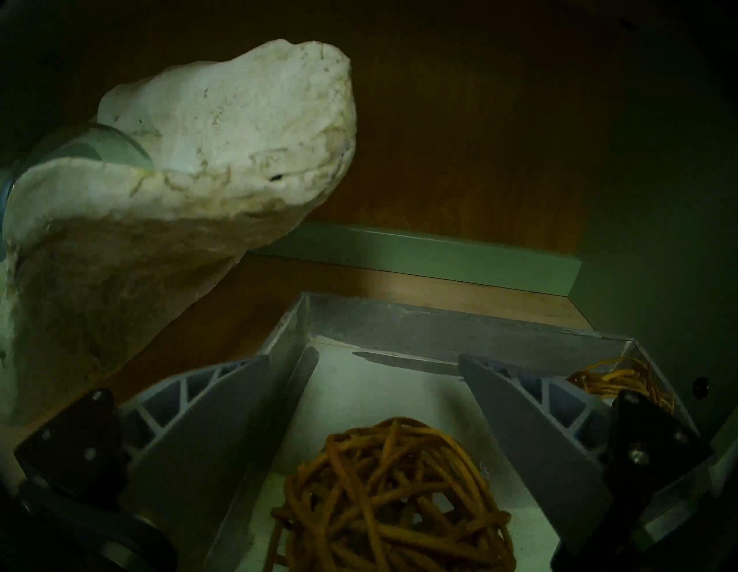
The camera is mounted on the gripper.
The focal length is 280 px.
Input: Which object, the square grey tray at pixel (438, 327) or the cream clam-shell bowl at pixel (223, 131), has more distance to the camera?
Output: The square grey tray.
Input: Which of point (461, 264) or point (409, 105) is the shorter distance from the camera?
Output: Point (409, 105).
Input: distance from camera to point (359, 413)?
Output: Roughly 17.8 cm.
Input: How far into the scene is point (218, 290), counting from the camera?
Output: Roughly 29.5 cm.
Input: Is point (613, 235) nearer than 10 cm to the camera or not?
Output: No.
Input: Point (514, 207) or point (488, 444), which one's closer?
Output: Point (488, 444).
